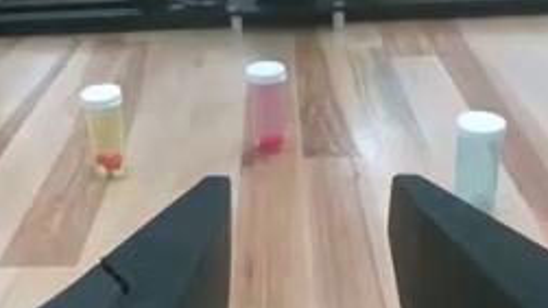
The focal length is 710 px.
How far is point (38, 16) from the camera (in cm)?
78.5
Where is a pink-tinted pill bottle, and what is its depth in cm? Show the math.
Pixel: (269, 112)
Edge pixels: (267, 62), (267, 154)
Size in pixels = 154 - 62 = 92 px
Physical size ≈ 6.7 cm
Distance from the camera = focal length * physical size / size in pixels = 710 * 6.7 / 92 = 51.7 cm
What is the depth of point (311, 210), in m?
0.432
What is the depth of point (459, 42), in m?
0.687
